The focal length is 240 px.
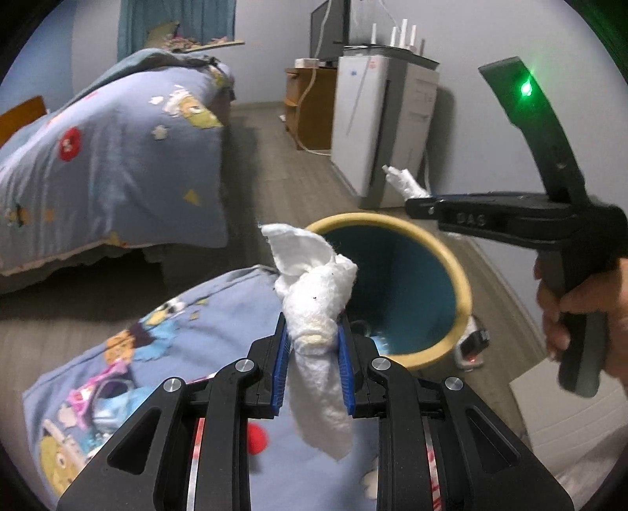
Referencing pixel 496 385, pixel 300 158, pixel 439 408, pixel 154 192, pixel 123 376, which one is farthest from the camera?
pixel 300 158

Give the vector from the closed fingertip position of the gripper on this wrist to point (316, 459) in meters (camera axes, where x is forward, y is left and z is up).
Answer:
(0.039, -0.003, -0.152)

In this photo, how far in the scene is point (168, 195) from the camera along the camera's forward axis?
0.374 m

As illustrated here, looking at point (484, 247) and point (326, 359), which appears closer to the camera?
point (326, 359)

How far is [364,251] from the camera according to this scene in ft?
1.365

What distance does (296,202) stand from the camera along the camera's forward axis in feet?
2.918

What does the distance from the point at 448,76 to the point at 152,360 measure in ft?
3.455

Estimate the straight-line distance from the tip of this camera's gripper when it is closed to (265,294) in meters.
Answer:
0.178

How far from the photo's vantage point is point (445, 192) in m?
0.766

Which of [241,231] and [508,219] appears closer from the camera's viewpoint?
[508,219]

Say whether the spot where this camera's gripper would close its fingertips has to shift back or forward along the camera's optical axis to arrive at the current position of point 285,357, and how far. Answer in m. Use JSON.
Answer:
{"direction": "back", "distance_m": 0.041}

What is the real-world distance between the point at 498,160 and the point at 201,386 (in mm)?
788

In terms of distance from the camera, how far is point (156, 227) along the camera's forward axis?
40.0 cm

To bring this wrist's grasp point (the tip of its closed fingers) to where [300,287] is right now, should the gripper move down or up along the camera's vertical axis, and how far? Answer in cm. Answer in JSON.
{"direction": "up", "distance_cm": 2.1}

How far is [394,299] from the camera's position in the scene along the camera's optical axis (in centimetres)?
45.9

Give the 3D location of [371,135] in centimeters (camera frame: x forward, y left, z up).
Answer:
(68.8, -18.3, 39.9)

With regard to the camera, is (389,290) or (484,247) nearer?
(389,290)

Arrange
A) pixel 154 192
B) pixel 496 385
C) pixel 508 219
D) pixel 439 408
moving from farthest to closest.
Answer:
1. pixel 496 385
2. pixel 154 192
3. pixel 508 219
4. pixel 439 408

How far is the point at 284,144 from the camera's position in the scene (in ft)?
4.477

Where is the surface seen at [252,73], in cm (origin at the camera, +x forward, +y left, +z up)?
(209.9, 70.0, 212.4)

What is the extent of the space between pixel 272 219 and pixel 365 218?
0.481 meters

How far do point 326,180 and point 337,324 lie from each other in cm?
100.9

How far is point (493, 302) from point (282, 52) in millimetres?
2978

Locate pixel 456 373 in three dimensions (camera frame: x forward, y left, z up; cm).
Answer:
(44.4, -32.9, -26.4)

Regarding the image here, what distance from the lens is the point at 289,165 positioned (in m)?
1.132

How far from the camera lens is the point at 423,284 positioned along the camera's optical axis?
15.00 inches

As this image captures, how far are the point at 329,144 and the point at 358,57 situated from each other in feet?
2.329
